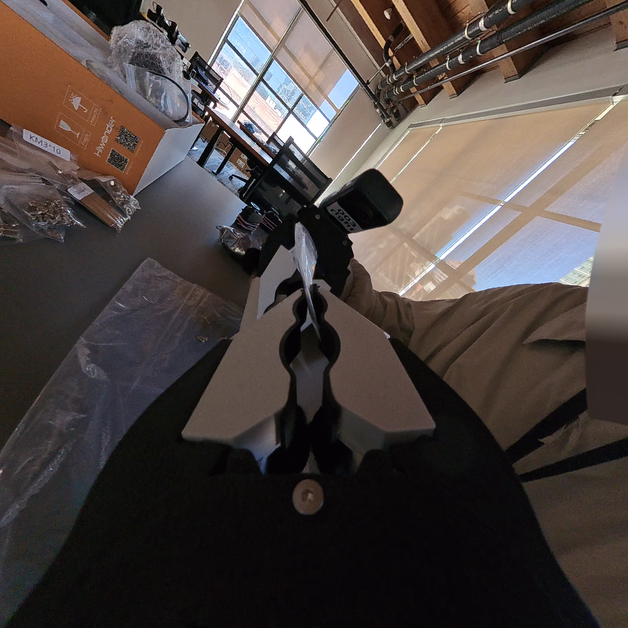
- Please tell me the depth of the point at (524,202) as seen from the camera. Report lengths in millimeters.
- 2048 millimeters
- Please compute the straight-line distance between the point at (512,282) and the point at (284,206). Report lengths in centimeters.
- 182.2 centimeters
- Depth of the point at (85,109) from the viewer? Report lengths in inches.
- 9.7 inches
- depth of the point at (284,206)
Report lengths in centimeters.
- 227.9 centimeters
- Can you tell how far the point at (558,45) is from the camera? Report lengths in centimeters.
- 266.1 centimeters
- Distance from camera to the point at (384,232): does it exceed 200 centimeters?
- Yep
